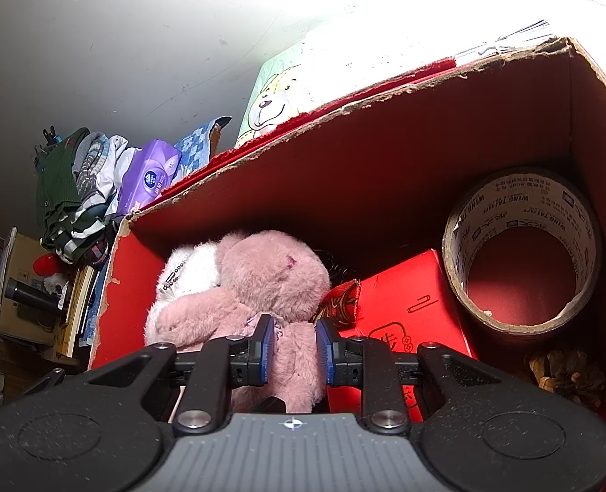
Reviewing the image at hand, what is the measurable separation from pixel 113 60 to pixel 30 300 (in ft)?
2.177

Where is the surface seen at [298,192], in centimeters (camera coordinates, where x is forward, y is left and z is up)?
(17.5, 0.2, 2.8)

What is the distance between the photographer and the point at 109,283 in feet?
0.676

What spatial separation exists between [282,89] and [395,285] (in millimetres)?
353

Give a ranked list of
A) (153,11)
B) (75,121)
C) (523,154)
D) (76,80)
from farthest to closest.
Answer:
(75,121), (76,80), (153,11), (523,154)

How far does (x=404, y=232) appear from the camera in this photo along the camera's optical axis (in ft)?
0.652

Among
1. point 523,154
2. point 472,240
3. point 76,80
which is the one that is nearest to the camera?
point 523,154

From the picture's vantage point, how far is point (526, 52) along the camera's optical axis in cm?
8.5

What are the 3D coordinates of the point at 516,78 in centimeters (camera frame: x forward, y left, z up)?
(9.4, -8.1, 6.3)

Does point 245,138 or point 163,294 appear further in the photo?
point 245,138

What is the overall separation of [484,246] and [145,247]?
0.243 meters

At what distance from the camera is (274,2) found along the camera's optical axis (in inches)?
15.93

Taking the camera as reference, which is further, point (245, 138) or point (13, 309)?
point (13, 309)

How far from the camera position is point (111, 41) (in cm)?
45.7

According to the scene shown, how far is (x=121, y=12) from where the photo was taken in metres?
0.401

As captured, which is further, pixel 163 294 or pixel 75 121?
pixel 75 121

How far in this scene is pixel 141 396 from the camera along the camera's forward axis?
60mm

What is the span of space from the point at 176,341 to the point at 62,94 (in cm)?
76.3

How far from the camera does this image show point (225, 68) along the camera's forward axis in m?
0.531

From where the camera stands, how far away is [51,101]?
1.907ft

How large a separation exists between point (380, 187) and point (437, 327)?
7.5 cm

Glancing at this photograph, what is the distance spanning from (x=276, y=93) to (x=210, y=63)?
19.8 centimetres

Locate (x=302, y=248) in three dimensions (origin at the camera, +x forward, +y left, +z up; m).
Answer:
(0.179, 0.000, -0.002)
